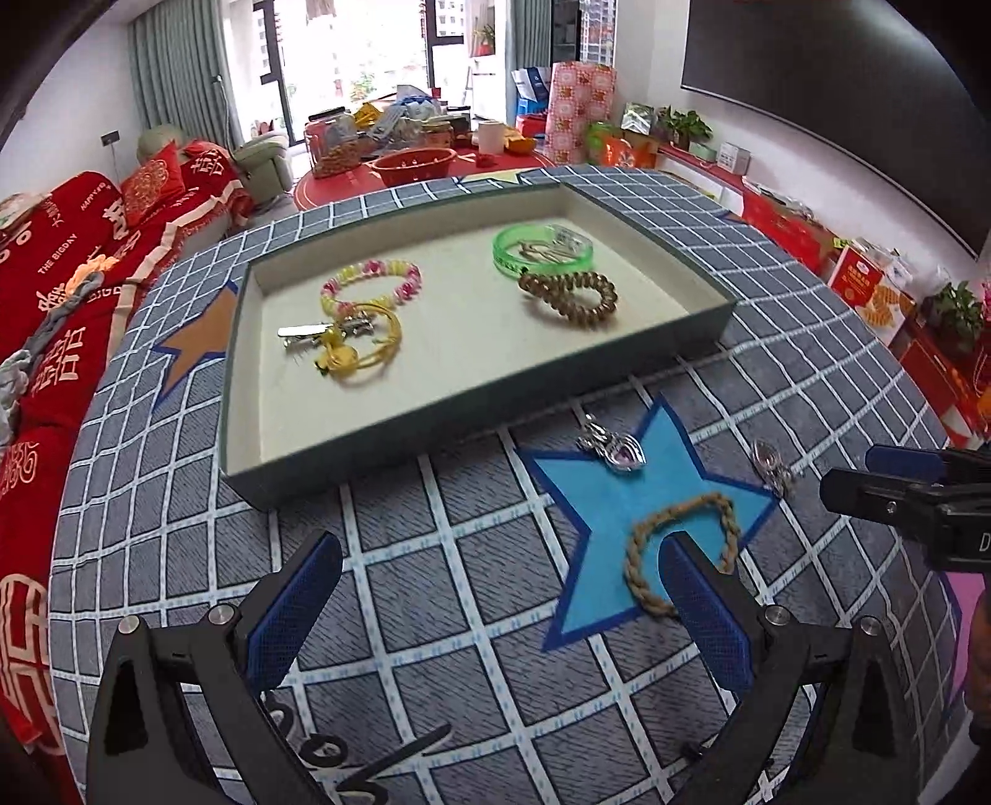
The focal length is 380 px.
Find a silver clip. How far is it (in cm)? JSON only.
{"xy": [620, 451], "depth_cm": 16.9}
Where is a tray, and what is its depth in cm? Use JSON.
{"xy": [483, 353], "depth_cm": 20.8}
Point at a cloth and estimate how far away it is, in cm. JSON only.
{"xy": [573, 116], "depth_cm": 184.6}
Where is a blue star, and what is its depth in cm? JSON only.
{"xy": [604, 504], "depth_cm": 15.8}
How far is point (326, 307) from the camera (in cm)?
23.1
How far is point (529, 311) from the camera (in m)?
0.231
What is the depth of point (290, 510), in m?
0.155
